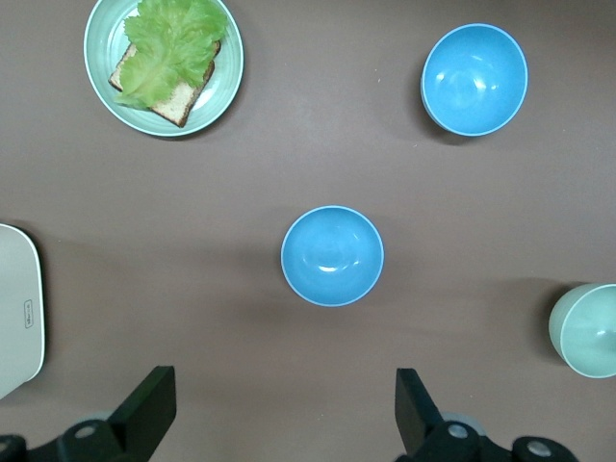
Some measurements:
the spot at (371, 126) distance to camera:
51.2 cm
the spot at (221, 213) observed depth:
52.4 cm
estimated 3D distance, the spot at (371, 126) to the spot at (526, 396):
48.6 cm
